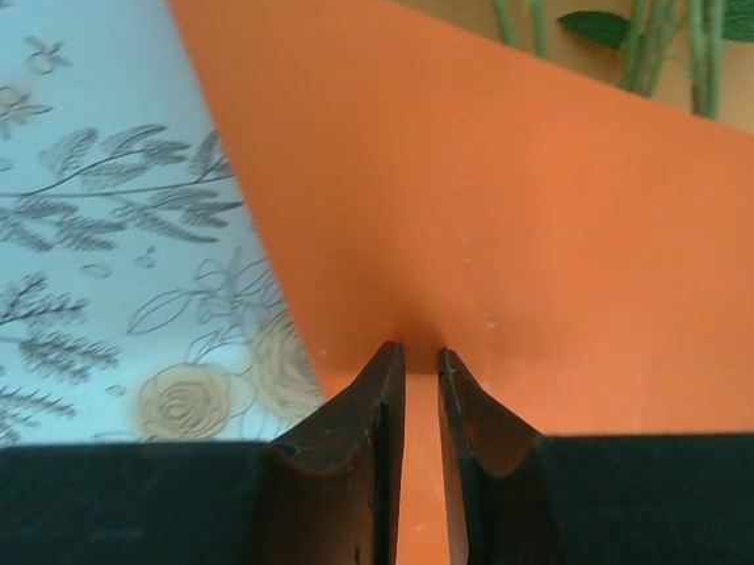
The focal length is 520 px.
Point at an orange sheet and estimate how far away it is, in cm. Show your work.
Pixel: (625, 258)
Opposite edges: (288, 296), (720, 125)
Apparent size = sqrt((720 - 288)^2 + (296 - 125)^2) = 465 px
Physical size ≈ 15.4 cm
Depth = focal length * physical size / apparent size = 520 * 15.4 / 465 = 17.2 cm
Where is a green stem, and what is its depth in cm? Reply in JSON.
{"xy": [512, 34], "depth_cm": 16.7}
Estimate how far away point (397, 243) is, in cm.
16.3
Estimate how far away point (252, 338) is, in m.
0.163
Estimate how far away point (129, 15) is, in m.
0.143
